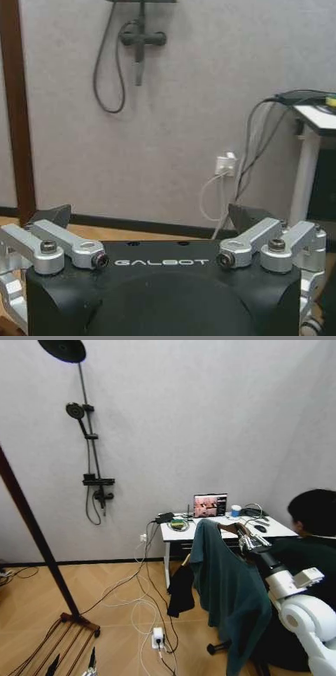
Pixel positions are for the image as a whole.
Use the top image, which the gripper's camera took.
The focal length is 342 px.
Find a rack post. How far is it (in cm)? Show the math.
Pixel: (10, 68)
Edge pixels: (3, 73), (24, 71)
Size in the image = sqrt((24 - 3)^2 + (73 - 71)^2) = 21 px
Actual size ≈ 4.3 cm
Depth = focal length * actual size / size in the image = 342 * 4.3 / 21 = 70.0 cm
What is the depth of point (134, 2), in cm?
139.4
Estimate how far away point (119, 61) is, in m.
1.460
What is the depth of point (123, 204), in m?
1.690
